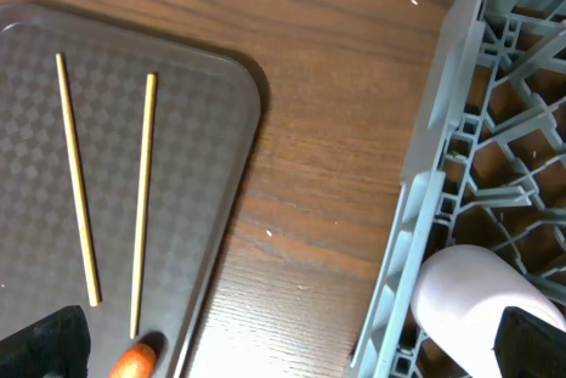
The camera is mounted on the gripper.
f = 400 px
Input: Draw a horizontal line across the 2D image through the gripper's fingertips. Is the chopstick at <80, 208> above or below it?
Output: In the 2D image, the chopstick at <80, 208> is above the gripper's fingertips.
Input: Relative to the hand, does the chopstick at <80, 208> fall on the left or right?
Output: Relative to the end effector, the chopstick at <80, 208> falls on the left.
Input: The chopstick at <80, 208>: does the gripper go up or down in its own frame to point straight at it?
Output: For pointing at the chopstick at <80, 208>, the required vertical shift in the tool frame is down.
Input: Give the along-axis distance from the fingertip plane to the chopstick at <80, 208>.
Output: For the fingertips to be even with the chopstick at <80, 208>, the arm must advance 25.7 centimetres.
